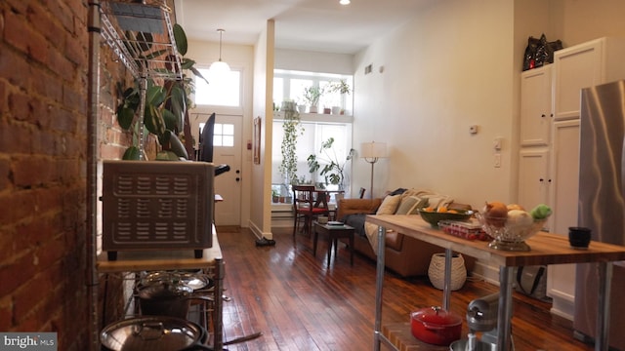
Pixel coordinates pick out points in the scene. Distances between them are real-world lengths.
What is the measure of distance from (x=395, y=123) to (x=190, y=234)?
5.14m

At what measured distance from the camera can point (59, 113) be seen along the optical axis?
1217mm

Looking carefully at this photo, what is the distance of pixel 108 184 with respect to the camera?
4.32 feet

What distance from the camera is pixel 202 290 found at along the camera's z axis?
2.12 meters

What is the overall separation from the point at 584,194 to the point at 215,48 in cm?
628

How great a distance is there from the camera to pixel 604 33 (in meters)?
3.60

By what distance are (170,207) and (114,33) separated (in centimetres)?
83

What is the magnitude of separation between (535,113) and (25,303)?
4012mm

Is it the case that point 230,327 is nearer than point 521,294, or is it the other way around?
point 230,327

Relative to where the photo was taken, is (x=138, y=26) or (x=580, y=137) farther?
(x=580, y=137)

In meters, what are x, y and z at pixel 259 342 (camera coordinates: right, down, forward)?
(-0.35, 1.09, 2.70)

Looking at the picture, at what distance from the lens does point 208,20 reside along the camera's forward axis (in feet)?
20.3

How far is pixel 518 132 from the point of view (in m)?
4.00

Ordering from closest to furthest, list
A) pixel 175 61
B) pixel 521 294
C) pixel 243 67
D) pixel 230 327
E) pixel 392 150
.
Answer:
pixel 175 61, pixel 230 327, pixel 521 294, pixel 392 150, pixel 243 67

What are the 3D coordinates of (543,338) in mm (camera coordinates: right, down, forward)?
(1587, 1124, 2842)

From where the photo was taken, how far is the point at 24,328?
100 cm

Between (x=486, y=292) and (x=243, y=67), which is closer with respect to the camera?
(x=486, y=292)

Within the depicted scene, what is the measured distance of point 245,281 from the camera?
4098 millimetres

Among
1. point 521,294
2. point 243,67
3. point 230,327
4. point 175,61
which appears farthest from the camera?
point 243,67

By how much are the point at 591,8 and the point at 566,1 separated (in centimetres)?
29

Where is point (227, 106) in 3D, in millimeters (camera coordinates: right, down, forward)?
(-1562, -1258, 7559)

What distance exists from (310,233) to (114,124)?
5093 mm

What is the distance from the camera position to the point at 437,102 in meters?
5.11
